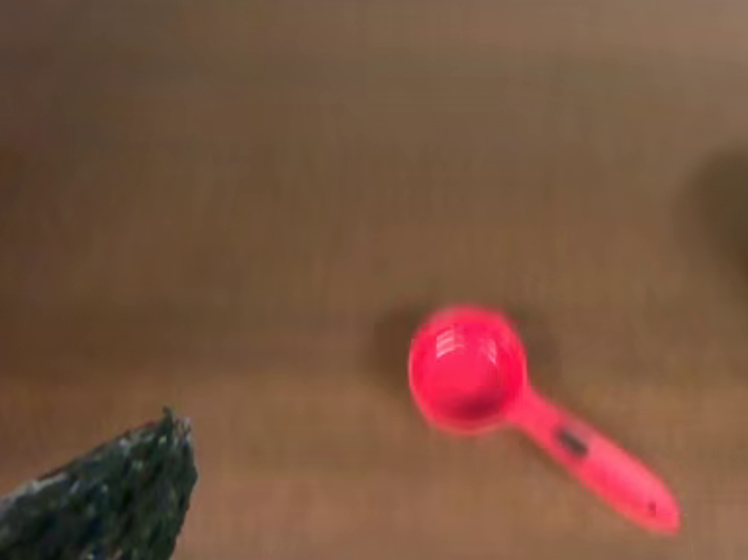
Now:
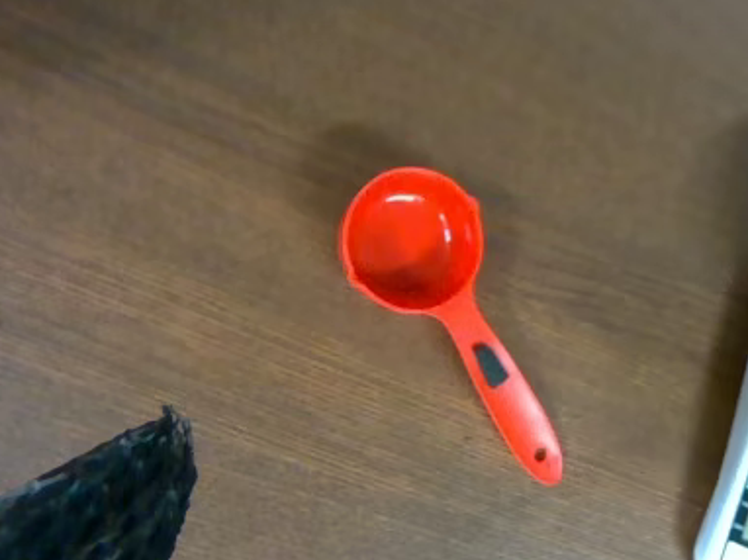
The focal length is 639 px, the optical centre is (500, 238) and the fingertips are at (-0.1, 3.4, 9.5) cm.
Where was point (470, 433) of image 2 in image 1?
[582, 511]
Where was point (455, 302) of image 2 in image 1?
[521, 404]
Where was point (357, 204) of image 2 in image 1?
[414, 364]
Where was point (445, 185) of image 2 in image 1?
[473, 318]
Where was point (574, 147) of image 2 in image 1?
[570, 249]
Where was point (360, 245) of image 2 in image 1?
[431, 393]
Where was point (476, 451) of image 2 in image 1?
[593, 525]
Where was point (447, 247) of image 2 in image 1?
[496, 366]
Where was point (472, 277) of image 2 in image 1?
[525, 379]
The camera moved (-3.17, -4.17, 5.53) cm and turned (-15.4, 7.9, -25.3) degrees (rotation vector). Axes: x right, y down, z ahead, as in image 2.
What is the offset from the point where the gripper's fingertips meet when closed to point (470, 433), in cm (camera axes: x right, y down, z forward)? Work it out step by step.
In image 1: (582, 511)
Lens distortion: small
Without the rotation = (582, 511) rotated by (15.4, -7.9, 25.3) degrees = (413, 320)
Parallax in y = 320 - 433 = -113 px
Pixels from centre = 320 - 238 = 82 px
Depth = (focal length × move down - pixels from centre × move ahead) / parallax = (639 × (-4.17) - 82 × 5.53) / (-113) = (-2664.63 - 453.46) / (-113) = -3118.09 / (-113) = 27.6 cm
Right of the camera = (x - centre x) × depth / focal length = (470 - 500) × 27.6 / 639 = -1.3 cm
Down from the camera = (y - centre y) × depth / focal length = (433 - 238) × 27.6 / 639 = 8.4 cm
From the fingertips = (right, down, depth) - fingertips = (-1.3, 8.4, 27.6) - (-0.1, 3.4, 9.5) = (-1.2, 5.0, 18.1) cm
Would closing now pinch that exact spot? no
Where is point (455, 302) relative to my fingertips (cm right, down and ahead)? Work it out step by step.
In image 1: (521, 404)
Lens distortion: small
Without the rotation = (521, 404) rotated by (15.4, -7.9, 25.3) degrees = (401, 209)
Parallax in y = 209 - 302 = -93 px
Pixels from centre = 209 - 238 = -29 px
Depth = (focal length × move down - pixels from centre × move ahead) / parallax = (639 × (-4.17) - (-29) × 5.53) / (-93) = (-2664.63 - (-160.37)) / (-93) = -2504.26 / (-93) = 26.9 cm
Right of the camera = (x - centre x) × depth / focal length = (455 - 500) × 26.9 / 639 = -1.9 cm
Down from the camera = (y - centre y) × depth / focal length = (302 - 238) × 26.9 / 639 = 2.7 cm
From the fingertips = (right, down, depth) - fingertips = (-1.9, 2.7, 26.9) - (-0.1, 3.4, 9.5) = (-1.8, -0.7, 17.4) cm
Would closing now pinch that exact spot? no
